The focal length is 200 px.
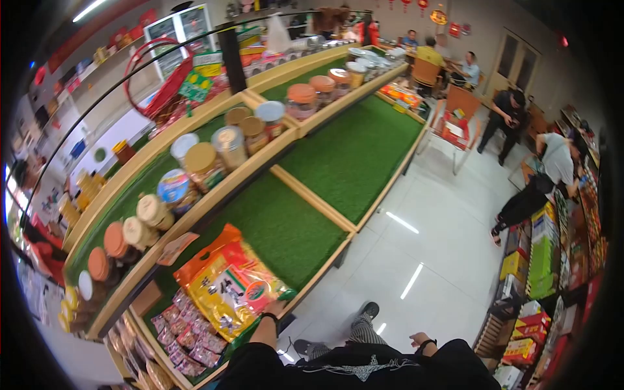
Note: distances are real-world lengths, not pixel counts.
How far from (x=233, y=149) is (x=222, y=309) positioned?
63.9 centimetres

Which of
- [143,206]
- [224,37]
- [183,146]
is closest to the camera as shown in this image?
[143,206]

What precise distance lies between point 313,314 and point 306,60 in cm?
163.3

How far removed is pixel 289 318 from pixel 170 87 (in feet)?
4.121

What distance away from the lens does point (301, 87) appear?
614 mm

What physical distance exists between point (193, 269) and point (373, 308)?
3.692 ft

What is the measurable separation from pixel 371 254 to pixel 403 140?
93.8 centimetres

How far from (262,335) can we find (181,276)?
57.8 centimetres

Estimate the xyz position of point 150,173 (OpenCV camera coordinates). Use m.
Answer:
(-0.564, -0.061, 0.533)

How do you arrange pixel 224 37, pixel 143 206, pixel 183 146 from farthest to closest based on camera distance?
pixel 224 37, pixel 183 146, pixel 143 206

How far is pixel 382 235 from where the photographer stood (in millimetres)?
1601

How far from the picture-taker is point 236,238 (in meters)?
0.838

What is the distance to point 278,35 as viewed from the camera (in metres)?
0.654

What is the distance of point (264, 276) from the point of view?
746 millimetres

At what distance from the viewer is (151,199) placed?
1.210ft

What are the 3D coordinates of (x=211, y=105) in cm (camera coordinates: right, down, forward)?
(-41.3, -35.9, 70.5)

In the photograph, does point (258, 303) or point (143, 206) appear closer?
point (143, 206)

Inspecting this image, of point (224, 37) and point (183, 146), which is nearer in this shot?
point (183, 146)

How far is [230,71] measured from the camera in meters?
0.660

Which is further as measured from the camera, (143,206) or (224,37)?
(224,37)

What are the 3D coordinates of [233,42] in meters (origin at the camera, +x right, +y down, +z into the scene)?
(-0.293, -0.572, 0.567)

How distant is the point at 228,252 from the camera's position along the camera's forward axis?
0.792 m

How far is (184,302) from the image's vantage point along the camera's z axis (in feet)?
2.130
